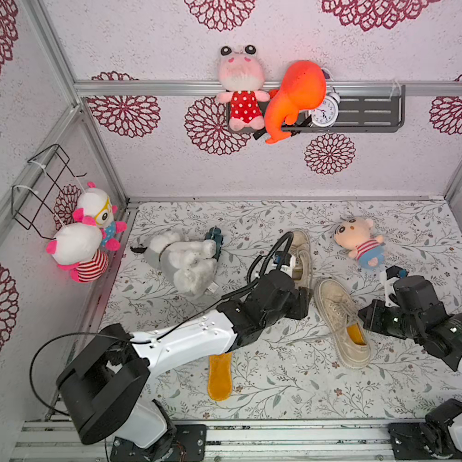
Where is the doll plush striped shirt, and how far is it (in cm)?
(354, 234), 104.8 cm
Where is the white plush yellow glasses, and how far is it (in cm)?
(94, 208), 95.1 cm
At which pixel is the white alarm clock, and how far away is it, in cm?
(326, 115), 91.9 cm
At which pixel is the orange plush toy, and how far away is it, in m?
(302, 88), 0.843 m
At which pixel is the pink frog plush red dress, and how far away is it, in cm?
(242, 72), 83.5 cm
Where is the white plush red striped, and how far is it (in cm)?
(75, 248), 86.7 cm
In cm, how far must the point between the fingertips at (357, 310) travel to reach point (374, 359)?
16.8
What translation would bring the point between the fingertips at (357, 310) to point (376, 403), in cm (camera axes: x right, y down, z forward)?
4.7, 22.0, 0.3
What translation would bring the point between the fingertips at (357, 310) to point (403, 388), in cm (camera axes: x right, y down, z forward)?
11.7, 19.5, 2.5
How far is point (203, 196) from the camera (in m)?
1.280
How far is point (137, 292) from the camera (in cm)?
100.4
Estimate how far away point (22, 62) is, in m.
0.773
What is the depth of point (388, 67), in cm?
92.3
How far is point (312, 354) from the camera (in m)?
0.886
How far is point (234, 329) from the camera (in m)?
0.588
